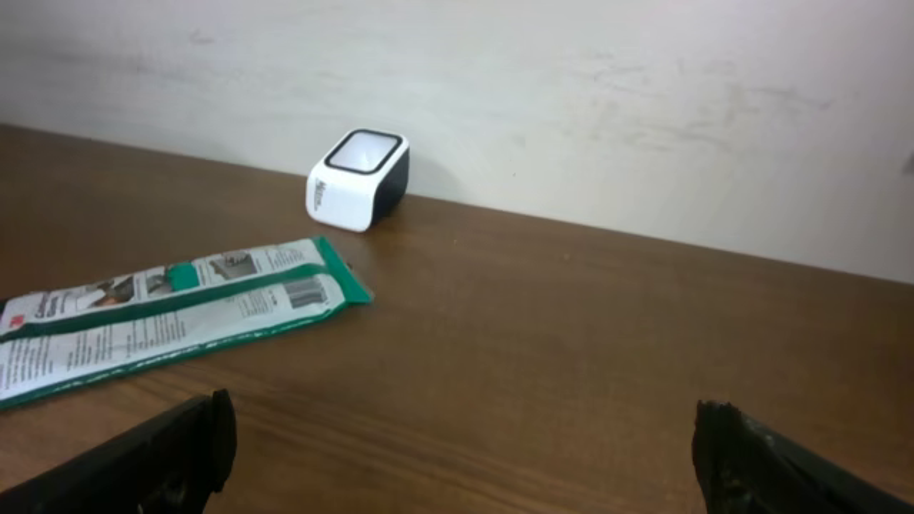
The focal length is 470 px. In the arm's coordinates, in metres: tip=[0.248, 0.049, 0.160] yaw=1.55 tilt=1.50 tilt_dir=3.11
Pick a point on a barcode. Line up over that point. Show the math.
Barcode: pixel (302, 291)
Where the gripper would land: below the picture
Gap right in the picture: about -0.121 m
Gap up in the picture: about 0.268 m
Picture right, in the arm's axes = (cos(yaw), sin(yaw)) = (cos(1.55), sin(1.55)) = (0.021, 1.000)
Picture up, in the arm's axes = (-sin(yaw), cos(yaw)) = (-1.000, 0.021)
Move = gap right * picture right + gap up * picture up = -0.121 * (0.021, 1.000) + 0.268 * (-1.000, 0.021) = (-0.271, -0.115) m
Goal = tip + move = (0.248, 0.049) + (-0.271, -0.115) = (-0.023, -0.066) m
Length of the move = sqrt((-0.271)^2 + (-0.115)^2) = 0.294 m
Lined up before moving (within 0.02 m)? 0.294 >= 0.02, so no
